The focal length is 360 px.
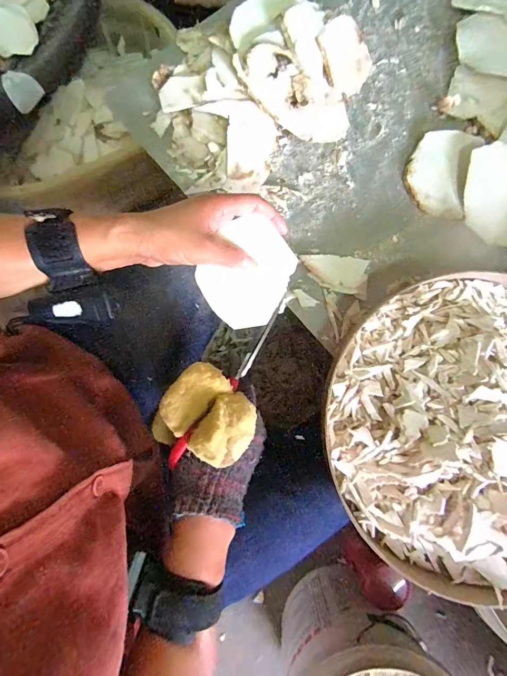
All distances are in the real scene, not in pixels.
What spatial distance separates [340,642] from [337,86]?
0.775 meters

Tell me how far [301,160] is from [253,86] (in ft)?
0.303

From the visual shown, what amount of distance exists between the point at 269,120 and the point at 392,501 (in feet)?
1.398

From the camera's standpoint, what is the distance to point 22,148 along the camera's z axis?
2.488 feet

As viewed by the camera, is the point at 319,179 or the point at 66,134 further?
the point at 66,134

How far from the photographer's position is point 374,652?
0.518 meters

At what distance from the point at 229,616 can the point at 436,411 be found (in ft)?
2.396

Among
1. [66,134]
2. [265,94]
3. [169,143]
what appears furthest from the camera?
[66,134]

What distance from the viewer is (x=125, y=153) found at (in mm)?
718

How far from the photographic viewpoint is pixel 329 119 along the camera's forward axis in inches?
15.84

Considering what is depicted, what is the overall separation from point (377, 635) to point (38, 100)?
1.139m

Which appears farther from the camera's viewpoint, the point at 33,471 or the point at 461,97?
the point at 461,97

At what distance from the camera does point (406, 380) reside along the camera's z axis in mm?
354

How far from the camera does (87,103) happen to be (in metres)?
0.761

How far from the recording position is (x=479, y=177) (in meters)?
0.381

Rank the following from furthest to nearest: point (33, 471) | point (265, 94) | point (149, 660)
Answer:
1. point (265, 94)
2. point (149, 660)
3. point (33, 471)

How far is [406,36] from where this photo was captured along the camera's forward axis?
426 millimetres

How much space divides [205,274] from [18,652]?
10.54 inches

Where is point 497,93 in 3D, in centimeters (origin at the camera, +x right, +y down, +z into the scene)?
(28.4, -28.5, 39.2)

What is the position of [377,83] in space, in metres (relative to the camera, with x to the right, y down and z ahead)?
(0.151, -0.312, 0.417)

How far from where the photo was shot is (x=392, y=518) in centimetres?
34.7

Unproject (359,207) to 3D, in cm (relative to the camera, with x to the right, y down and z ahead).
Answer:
(12.2, -15.1, 40.2)

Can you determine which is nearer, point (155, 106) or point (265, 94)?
point (265, 94)
